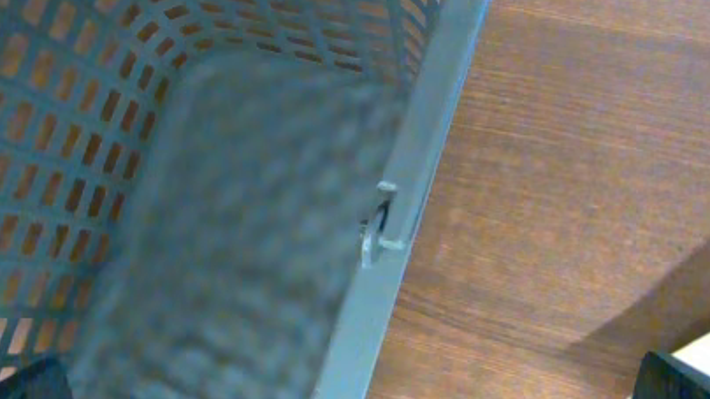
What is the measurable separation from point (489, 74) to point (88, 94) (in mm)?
321

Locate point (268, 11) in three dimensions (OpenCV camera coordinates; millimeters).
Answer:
(-65, -141, 424)

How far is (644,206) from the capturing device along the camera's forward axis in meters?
0.44

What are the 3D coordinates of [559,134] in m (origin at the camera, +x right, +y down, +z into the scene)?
(0.167, -0.053, 0.463)

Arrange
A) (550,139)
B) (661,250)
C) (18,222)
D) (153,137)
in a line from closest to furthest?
(18,222)
(661,250)
(550,139)
(153,137)

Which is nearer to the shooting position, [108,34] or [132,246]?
[108,34]

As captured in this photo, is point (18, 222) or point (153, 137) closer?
point (18, 222)

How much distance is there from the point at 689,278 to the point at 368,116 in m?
0.27

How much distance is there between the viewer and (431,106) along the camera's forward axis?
196 mm

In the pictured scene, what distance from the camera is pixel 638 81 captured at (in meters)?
0.46

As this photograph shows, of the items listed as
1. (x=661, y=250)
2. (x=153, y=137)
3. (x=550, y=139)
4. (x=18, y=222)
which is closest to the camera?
(x=18, y=222)

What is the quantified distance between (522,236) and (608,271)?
0.07 m

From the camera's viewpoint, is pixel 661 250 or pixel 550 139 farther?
pixel 550 139

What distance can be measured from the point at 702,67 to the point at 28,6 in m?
0.50

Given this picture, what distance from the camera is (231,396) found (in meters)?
0.45

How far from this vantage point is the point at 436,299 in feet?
1.51

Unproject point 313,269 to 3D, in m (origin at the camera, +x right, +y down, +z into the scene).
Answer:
(-0.033, 0.056, 0.455)

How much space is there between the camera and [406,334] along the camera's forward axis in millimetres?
459

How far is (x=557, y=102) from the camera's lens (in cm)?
46.8

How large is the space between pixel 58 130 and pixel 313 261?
0.21 meters

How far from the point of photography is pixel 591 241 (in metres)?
0.44

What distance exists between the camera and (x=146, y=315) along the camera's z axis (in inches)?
18.78

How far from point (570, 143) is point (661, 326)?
0.505 ft
